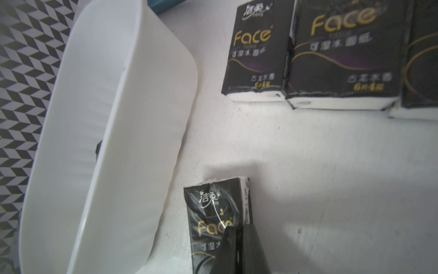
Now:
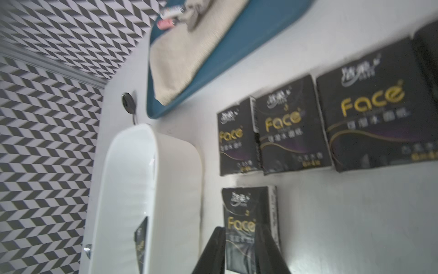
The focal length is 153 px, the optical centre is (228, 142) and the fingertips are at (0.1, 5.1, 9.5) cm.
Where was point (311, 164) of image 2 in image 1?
[368, 87]
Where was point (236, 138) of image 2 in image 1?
[259, 41]
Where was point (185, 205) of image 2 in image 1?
[166, 121]
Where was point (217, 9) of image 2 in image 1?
out of view
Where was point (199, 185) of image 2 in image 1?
[188, 107]
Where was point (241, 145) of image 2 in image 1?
[265, 52]
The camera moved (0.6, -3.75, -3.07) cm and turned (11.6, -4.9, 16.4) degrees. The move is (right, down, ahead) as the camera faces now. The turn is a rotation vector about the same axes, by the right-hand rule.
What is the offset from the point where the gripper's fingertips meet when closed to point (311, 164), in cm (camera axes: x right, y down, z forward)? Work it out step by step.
In image 1: (368, 87)
Lens distortion: small
Without the rotation = (368, 87) rotated by (-11.6, 4.9, -16.4) degrees = (364, 78)
Shift in y = 78 - 164 = -86 px
Pixels from centre = 78 - 142 = -64 px
Depth = (focal length * move down - pixels from centre * move ahead) / shift = (153 * (-3.75) - (-64) * (-3.07)) / (-86) = (-573.75 - 196.48) / (-86) = -770.23 / (-86) = 9.0 cm
Right of the camera = (x - centre x) * depth / focal length = (311 - 228) * 9.0 / 153 = 4.9 cm
Down from the camera = (y - centre y) * depth / focal length = (164 - 142) * 9.0 / 153 = 1.3 cm
From the fingertips = (right, down, depth) - fingertips = (4.9, 1.3, 9.0) - (0.1, 5.1, 9.5) = (4.8, -3.8, -0.5) cm
If I closed now, would that point be between the fingertips? no
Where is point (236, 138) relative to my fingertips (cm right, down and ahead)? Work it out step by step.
In image 1: (259, 41)
Lens distortion: small
Without the rotation = (259, 41) rotated by (-11.6, 4.9, -16.4) degrees = (246, 74)
Shift in y = 74 - 138 = -64 px
Pixels from centre = 74 - 142 = -68 px
Depth = (focal length * move down - pixels from centre * move ahead) / shift = (153 * (-3.75) - (-68) * (-3.07)) / (-64) = (-573.75 - 208.76) / (-64) = -782.51 / (-64) = 12.2 cm
Right of the camera = (x - centre x) * depth / focal length = (236 - 228) * 12.2 / 153 = 0.6 cm
Down from the camera = (y - centre y) * depth / focal length = (138 - 142) * 12.2 / 153 = -0.3 cm
From the fingertips = (right, down, depth) - fingertips = (0.6, -0.3, 12.2) - (0.1, 5.1, 9.5) = (0.5, -5.4, 2.7) cm
If I closed now, would that point be between the fingertips? no
